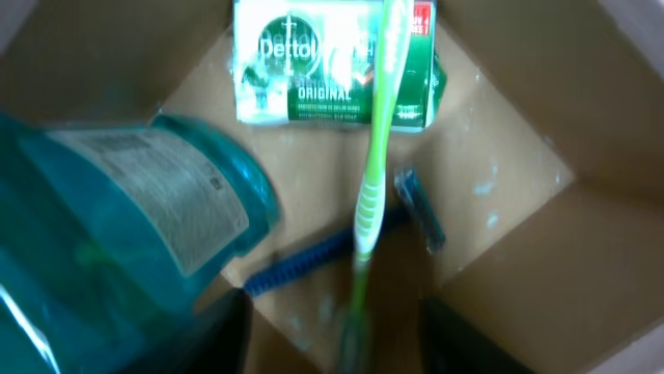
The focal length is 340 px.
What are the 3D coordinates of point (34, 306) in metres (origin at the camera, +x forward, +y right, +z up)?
(0.059, -0.052, -0.021)

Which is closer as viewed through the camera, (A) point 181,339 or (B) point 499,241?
(A) point 181,339

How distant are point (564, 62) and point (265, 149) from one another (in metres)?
0.14

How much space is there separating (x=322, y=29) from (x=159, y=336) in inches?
4.89

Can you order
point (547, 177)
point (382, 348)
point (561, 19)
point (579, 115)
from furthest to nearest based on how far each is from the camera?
point (382, 348)
point (547, 177)
point (579, 115)
point (561, 19)

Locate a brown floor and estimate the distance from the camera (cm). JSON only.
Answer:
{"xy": [488, 155], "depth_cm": 17.2}

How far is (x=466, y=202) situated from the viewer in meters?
0.18

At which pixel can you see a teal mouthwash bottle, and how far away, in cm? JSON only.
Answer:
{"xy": [114, 239], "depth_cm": 7.9}

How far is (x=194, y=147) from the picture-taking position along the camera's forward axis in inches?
5.62

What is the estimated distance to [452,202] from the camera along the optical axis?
0.18m

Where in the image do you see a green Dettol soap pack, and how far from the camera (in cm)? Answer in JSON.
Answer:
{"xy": [332, 64], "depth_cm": 14.3}

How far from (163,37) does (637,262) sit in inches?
7.75

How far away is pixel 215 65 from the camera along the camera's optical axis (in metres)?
0.18

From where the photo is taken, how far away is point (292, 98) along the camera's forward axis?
14.8cm

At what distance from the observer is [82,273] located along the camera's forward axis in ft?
0.22

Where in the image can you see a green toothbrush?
(374, 177)

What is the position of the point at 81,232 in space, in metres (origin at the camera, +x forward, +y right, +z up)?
(0.073, -0.055, -0.010)

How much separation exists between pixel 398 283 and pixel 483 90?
111 mm

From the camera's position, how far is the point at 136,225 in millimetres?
86

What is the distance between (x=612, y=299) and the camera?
0.360 ft

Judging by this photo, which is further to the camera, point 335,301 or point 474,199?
point 335,301
